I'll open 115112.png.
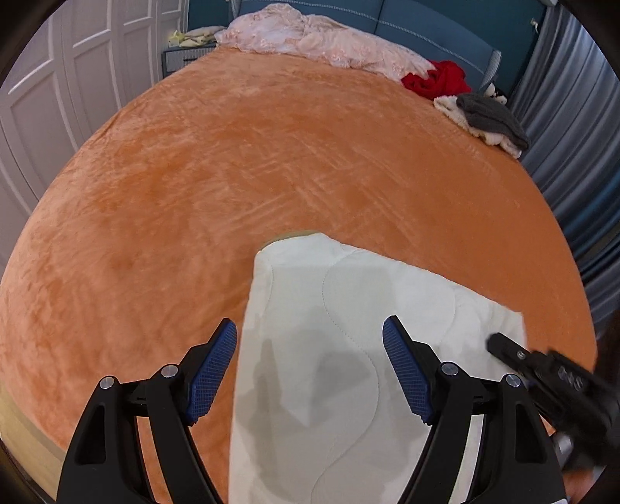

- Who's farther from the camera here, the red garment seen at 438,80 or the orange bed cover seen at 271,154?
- The red garment
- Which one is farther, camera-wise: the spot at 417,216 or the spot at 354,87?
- The spot at 354,87
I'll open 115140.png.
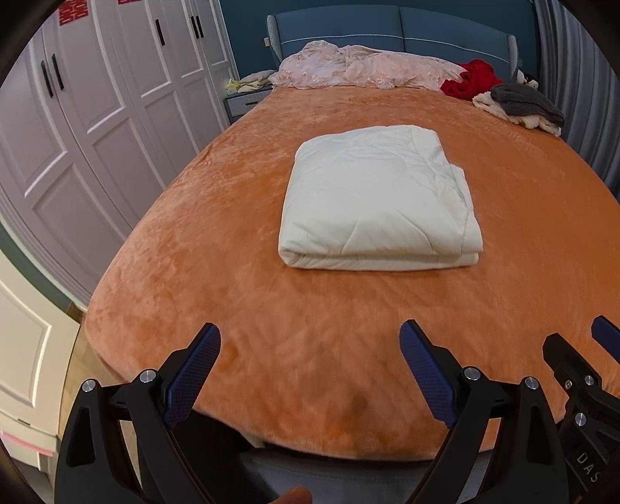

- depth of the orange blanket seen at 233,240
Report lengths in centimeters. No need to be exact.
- Approx. 38 cm
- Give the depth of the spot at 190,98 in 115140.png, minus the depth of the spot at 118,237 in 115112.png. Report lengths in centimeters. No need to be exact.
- 95 cm
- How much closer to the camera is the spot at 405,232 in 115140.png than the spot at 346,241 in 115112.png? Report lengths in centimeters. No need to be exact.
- 8 cm
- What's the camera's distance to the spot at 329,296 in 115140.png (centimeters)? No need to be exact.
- Approx. 29 cm
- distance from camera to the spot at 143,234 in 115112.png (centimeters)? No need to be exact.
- Approx. 26 cm
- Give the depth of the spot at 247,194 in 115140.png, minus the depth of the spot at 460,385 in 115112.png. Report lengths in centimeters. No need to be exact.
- 40 cm
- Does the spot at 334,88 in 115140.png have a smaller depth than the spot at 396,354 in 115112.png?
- No
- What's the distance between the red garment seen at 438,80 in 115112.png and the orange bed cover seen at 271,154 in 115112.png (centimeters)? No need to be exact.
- Approx. 119 cm
